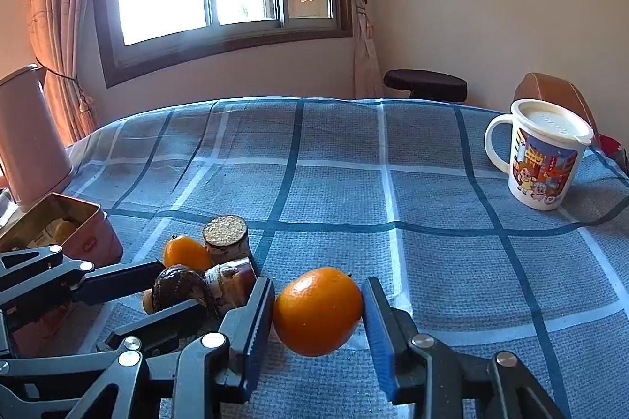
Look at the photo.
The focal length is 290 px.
Prompt: if the fingers only open to 93 millimetres, is the small orange fruit at pixel [318, 310] too wide for them?
Response: No

Prompt: If the robot picked up the white cartoon-printed mug and carried it over to the small orange fruit at pixel [318, 310], would it move up or down in the image?
Response: Down

Prompt: Which way across the photo must the white cartoon-printed mug be dragged so that it reaches the small orange fruit at pixel [318, 310]? Answer right or left.
Response: Left

Prompt: Which is it for the white cartoon-printed mug to reach the small orange fruit at pixel [318, 310]: farther from the camera, or closer to it?
Response: Closer

